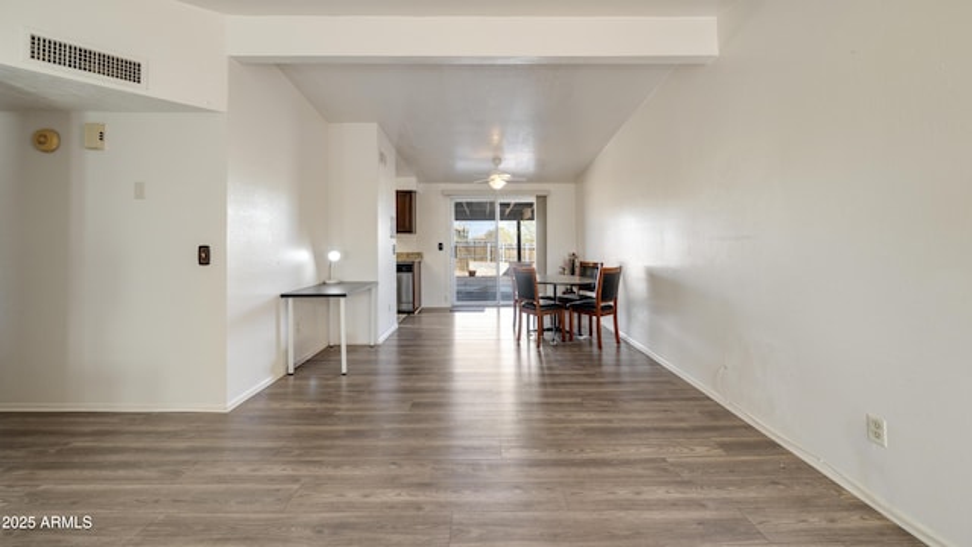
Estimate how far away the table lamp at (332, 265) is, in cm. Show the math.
Endpoints: (333, 250), (331, 284)
Actual size ~ 37.9 cm
Apparent size = sqrt((333 - 331)**2 + (284 - 250)**2) = 34 px
Focal length ~ 390 px
Depth = focal length * actual size / apparent size = 390 * 37.9 / 34 = 434.7 cm
